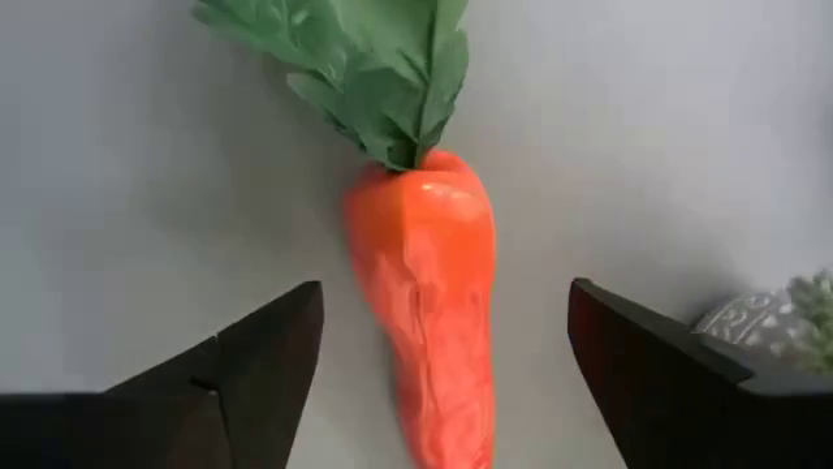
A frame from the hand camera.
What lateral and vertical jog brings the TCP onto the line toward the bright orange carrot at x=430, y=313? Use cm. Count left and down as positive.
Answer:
(+0.6, +0.8)
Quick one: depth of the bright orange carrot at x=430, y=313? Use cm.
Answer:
11.8
